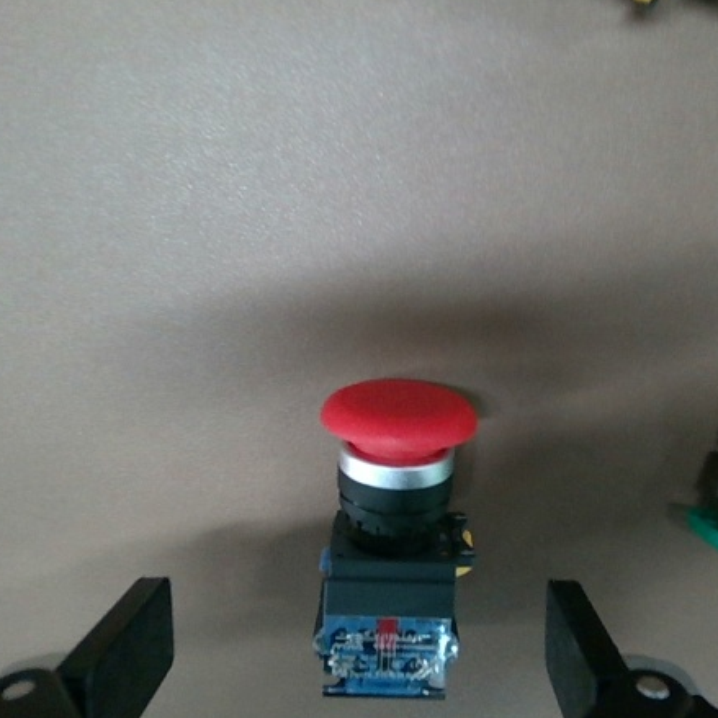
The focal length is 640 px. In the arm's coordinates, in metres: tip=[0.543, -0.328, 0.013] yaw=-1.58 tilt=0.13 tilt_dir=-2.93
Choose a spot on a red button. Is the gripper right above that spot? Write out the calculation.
Red button: at (393, 529)
Where the gripper would land: (361, 593)
Error right in the picture ≈ 0.009 m
Error up in the picture ≈ 0.021 m
Picture right, in the arm's axes = (cos(yaw), sin(yaw)) = (cos(-1.58), sin(-1.58)) = (-0.009, -1.000)
Picture up, in the arm's axes = (-sin(yaw), cos(yaw)) = (1.000, -0.009)
Move = error right × picture right + error up × picture up = 0.009 × (-0.009, -1.000) + 0.021 × (1.000, -0.009) = (0.021, -0.009) m
New position = tip + move = (0.543, -0.328) + (0.021, -0.009) = (0.564, -0.337) m
Length of the move = √(0.021² + (-0.009)²) = 0.023 m
Lined up (within 0.02 m)? 0.023 ≥ 0.02, so no
